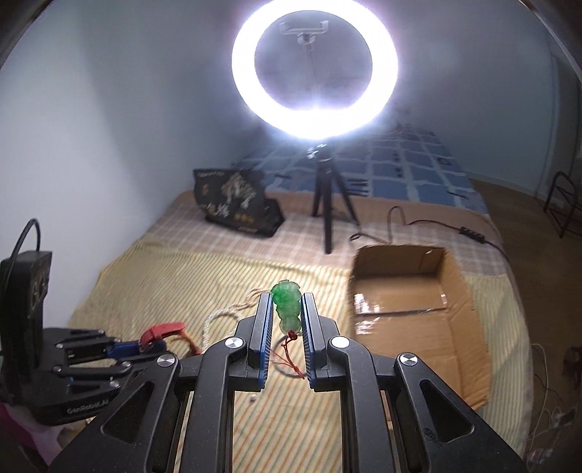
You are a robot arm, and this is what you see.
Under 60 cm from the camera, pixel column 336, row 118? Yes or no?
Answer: Yes
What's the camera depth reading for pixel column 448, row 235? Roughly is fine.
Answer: 40 cm
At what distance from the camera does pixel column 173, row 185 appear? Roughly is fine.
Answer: 68 cm
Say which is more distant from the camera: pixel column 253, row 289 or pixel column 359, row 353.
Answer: Pixel column 253, row 289
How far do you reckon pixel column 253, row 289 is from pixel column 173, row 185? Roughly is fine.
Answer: 52 cm
